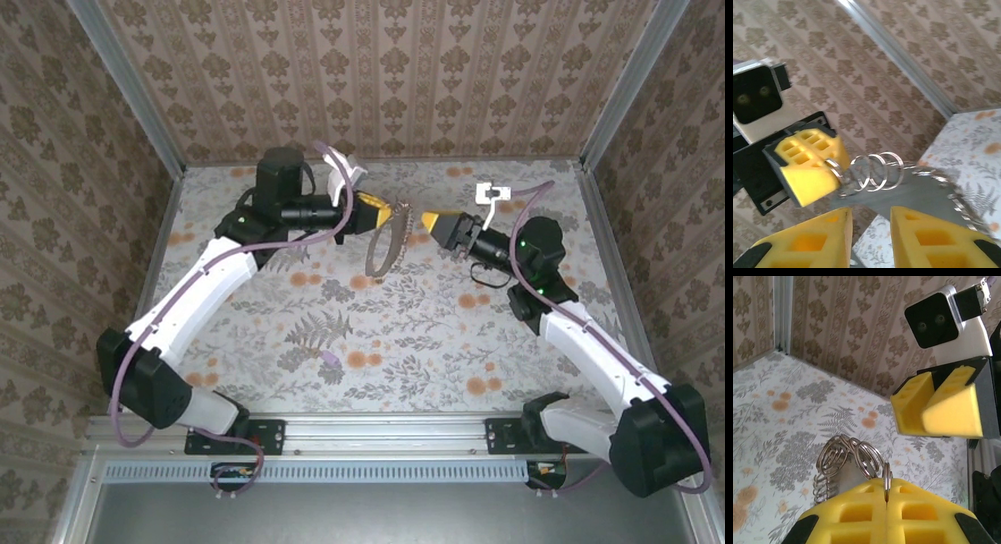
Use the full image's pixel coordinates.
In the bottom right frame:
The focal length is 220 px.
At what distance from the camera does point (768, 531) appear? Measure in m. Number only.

0.372

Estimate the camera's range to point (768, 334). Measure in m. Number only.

0.758

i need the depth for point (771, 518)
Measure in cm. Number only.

38.7

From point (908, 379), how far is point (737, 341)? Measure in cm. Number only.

62.9

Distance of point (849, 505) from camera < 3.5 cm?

no

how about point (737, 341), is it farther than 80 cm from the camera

no

